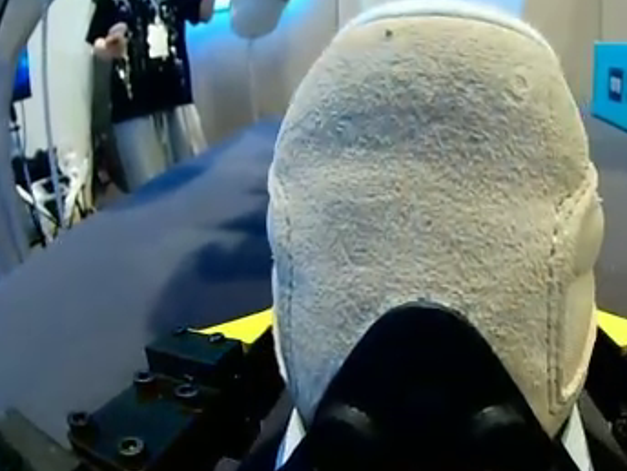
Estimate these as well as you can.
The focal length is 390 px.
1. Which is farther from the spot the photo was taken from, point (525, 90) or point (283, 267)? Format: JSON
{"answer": "point (283, 267)"}
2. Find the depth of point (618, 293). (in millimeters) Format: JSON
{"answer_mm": 147}
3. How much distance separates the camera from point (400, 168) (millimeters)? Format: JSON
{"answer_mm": 66}
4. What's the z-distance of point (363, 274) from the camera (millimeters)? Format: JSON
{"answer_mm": 69}
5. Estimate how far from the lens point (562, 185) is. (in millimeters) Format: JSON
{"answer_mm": 59}
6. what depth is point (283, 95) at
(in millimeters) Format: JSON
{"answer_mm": 2005}
